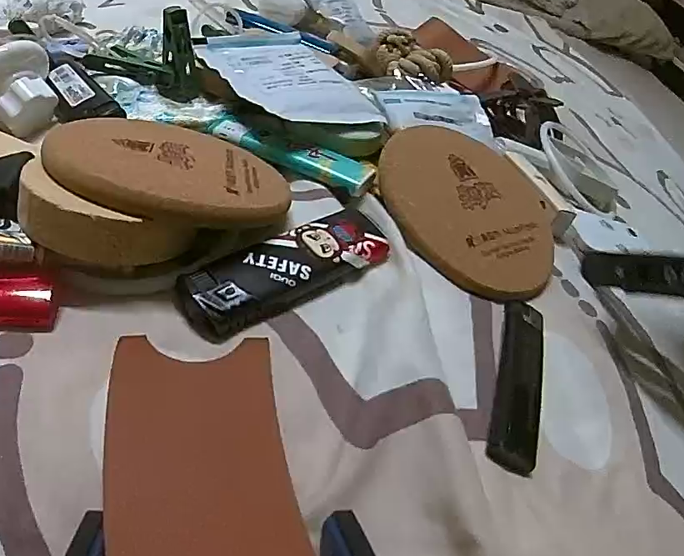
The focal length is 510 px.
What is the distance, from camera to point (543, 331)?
0.702ft

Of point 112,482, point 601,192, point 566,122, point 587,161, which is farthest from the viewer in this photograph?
point 566,122

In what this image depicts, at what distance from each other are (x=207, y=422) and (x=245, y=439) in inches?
0.43

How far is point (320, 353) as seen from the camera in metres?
0.16

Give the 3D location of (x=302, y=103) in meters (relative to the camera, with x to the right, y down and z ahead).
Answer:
(-0.015, -0.083, 0.234)

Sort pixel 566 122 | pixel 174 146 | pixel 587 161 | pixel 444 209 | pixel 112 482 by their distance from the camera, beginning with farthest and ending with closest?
1. pixel 566 122
2. pixel 587 161
3. pixel 444 209
4. pixel 174 146
5. pixel 112 482

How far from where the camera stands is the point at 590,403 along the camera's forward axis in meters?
0.19

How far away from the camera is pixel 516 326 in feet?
0.65

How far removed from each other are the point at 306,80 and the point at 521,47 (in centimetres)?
56.4

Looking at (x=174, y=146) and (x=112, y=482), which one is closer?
(x=112, y=482)

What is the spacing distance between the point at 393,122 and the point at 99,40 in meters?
0.18

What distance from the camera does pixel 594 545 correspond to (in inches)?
5.63

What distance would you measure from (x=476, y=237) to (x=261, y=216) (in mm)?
102

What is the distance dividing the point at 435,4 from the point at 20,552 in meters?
0.79

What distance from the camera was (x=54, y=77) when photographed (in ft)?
0.77

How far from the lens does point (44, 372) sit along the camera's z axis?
5.04 inches

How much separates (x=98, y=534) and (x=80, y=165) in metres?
0.12

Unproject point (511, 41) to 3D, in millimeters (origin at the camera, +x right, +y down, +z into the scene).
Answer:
(265, -355, 674)

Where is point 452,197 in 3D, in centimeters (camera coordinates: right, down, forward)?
(5.2, -3.8, 23.3)

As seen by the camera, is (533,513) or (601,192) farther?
(601,192)

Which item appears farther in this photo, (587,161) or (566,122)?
(566,122)

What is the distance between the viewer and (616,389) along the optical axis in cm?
20.6

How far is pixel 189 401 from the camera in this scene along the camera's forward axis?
0.13m
